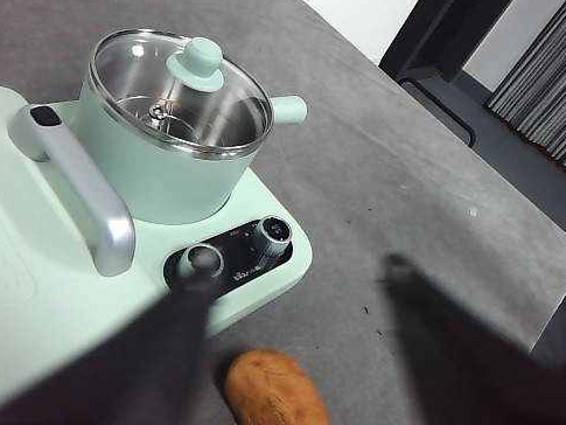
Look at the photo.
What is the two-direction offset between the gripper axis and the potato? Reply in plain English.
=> I'd say 22 millimetres to the left and 237 millimetres down.
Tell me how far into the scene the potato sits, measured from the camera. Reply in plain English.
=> About 394 millimetres from the camera.
